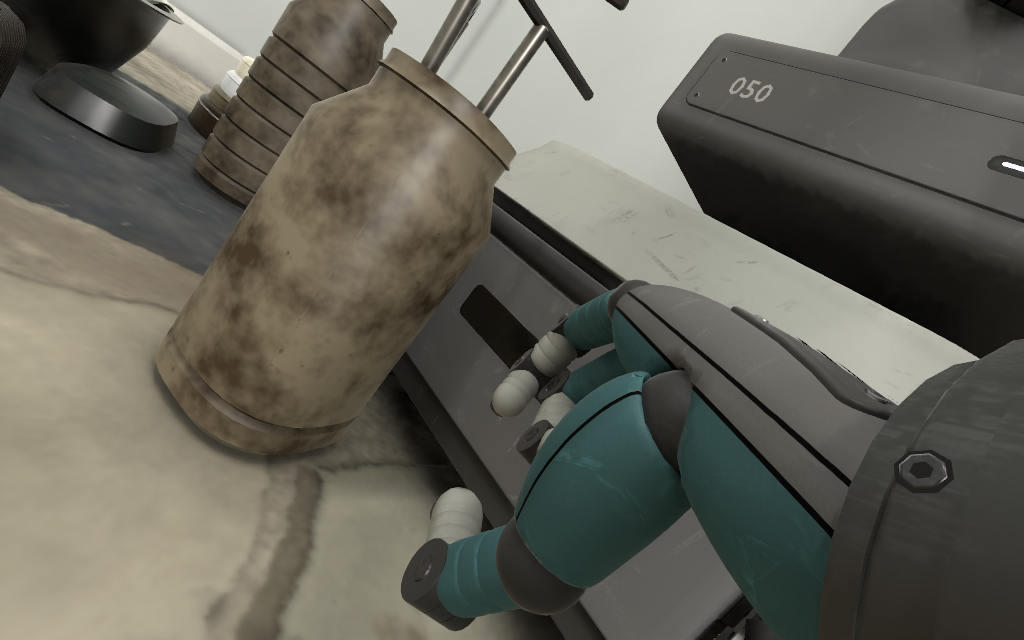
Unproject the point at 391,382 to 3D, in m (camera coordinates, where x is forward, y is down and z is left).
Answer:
(0.404, 0.054, 0.104)

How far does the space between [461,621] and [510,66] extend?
21.4 cm

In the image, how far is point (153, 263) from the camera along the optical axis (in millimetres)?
319

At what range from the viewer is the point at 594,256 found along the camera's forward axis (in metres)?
0.261

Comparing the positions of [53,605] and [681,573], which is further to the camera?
[681,573]

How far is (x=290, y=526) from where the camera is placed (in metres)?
0.213

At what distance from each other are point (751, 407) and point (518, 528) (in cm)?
4.7

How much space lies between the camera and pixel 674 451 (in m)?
0.073

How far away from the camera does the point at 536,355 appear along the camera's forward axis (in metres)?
0.158

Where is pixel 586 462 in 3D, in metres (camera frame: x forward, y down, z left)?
(0.077, 0.023, -0.012)

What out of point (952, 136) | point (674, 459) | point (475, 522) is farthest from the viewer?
point (952, 136)

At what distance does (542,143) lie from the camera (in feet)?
3.523

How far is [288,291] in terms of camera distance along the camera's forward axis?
20.6 cm

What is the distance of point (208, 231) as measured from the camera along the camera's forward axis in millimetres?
418

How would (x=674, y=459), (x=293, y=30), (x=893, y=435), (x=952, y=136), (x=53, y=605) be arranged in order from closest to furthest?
(x=893, y=435), (x=674, y=459), (x=53, y=605), (x=952, y=136), (x=293, y=30)

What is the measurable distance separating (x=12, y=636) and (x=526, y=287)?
23.3 cm

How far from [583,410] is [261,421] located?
0.196 metres

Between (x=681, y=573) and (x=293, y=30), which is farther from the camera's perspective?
(x=293, y=30)

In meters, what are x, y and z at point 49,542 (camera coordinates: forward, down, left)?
(0.149, 0.071, 0.148)

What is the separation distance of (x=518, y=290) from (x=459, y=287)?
49mm

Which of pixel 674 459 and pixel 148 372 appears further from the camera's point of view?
pixel 148 372

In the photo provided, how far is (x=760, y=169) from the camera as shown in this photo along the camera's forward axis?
0.295m

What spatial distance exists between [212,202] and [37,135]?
5.33 inches
